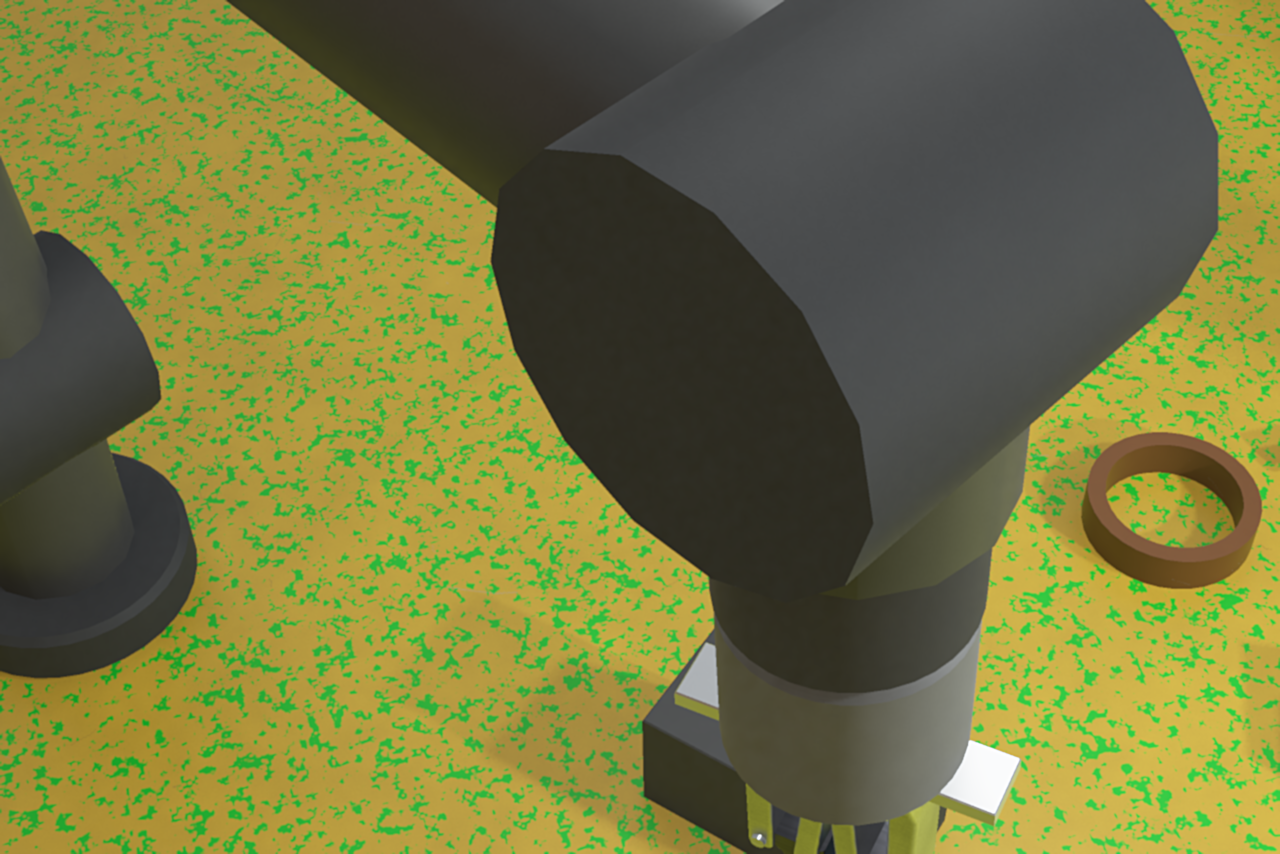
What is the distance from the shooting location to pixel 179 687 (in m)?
1.059

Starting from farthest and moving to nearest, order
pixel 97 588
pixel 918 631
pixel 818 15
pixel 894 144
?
pixel 97 588
pixel 918 631
pixel 818 15
pixel 894 144

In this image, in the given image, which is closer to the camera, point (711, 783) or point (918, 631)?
point (918, 631)

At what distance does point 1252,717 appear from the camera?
40.87 inches

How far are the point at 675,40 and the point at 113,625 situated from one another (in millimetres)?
722

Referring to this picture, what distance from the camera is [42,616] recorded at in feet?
3.440

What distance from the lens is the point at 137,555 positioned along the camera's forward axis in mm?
1076

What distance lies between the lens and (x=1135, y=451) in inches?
44.72

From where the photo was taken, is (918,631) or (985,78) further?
(918,631)

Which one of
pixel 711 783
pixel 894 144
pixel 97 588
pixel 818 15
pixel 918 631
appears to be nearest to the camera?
pixel 894 144

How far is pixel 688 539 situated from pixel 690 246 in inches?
3.34

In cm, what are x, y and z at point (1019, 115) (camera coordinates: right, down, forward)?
(7.4, -6.1, 38.7)

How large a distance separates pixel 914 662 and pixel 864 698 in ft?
0.057

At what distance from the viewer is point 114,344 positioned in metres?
0.970

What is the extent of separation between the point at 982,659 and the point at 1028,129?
71.2 cm

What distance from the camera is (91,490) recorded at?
1.024 m

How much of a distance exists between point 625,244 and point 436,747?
2.252 feet

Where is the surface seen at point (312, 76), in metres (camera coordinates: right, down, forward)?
(-0.234, -0.250, 1.419)

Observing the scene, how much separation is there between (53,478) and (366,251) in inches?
13.63

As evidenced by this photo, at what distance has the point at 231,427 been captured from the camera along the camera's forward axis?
46.75 inches

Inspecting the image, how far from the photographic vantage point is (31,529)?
1.016 metres

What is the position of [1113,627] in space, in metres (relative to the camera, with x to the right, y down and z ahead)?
(0.257, 0.109, 1.079)
